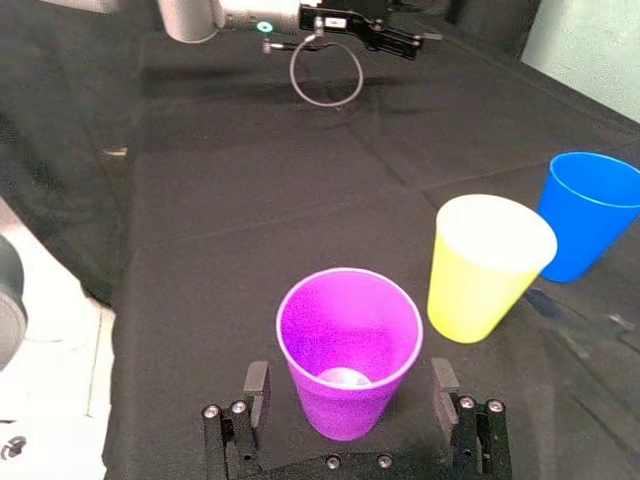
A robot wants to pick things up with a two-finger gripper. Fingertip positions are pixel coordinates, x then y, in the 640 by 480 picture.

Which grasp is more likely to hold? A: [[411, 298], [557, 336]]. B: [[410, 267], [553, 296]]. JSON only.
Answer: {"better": "B", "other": "slips"}

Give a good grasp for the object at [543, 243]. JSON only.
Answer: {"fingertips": [[412, 241], [553, 296]]}

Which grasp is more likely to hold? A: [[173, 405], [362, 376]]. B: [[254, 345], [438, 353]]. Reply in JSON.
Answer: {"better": "B", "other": "slips"}

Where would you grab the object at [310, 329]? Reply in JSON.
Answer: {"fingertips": [[259, 344], [435, 366]]}

